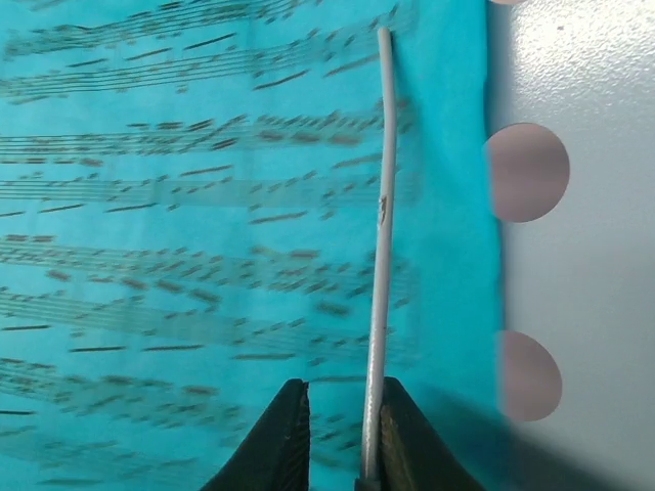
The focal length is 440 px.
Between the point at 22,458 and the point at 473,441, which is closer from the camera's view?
the point at 473,441

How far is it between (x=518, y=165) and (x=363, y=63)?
0.154ft

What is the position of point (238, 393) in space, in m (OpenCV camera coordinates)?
(-0.023, 0.039, 0.115)

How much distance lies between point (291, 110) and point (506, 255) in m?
0.068

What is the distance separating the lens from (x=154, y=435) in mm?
124

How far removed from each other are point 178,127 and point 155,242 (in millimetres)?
36

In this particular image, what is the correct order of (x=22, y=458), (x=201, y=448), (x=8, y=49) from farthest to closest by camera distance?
(x=8, y=49) → (x=22, y=458) → (x=201, y=448)

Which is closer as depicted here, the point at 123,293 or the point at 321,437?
the point at 321,437

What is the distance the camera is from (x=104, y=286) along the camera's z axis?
5.36 inches

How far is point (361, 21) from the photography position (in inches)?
4.40

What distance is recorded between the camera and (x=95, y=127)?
15.0 centimetres

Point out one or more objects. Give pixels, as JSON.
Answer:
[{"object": "thin wire", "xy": [384, 235]}]

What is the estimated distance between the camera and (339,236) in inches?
4.37

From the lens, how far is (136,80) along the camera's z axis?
0.145 metres

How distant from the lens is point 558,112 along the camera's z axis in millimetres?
91

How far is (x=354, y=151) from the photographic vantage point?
0.370 feet

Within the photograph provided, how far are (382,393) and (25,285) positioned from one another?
0.132 metres

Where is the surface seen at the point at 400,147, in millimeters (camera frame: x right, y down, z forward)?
(17, -23, 104)
